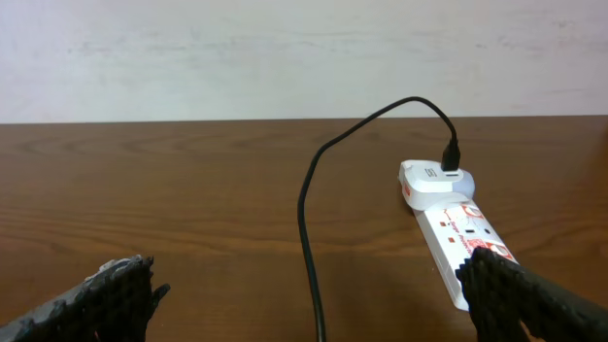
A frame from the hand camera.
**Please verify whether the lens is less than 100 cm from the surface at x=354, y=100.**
yes

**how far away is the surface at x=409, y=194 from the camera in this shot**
34.5 cm

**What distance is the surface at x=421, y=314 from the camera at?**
26.3 cm

